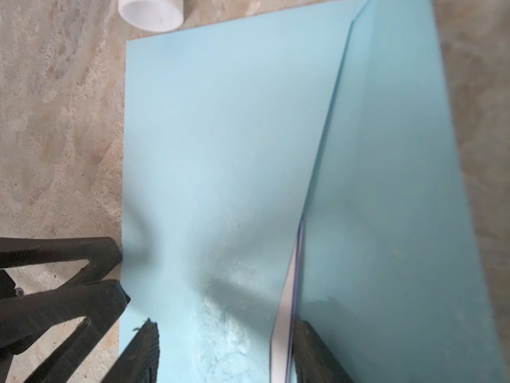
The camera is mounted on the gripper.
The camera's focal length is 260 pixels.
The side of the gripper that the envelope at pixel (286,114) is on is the right.
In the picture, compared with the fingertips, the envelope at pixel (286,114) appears higher.
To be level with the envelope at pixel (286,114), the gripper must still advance 1.3 inches.
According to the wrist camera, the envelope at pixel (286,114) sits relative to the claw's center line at 2.6 inches up.
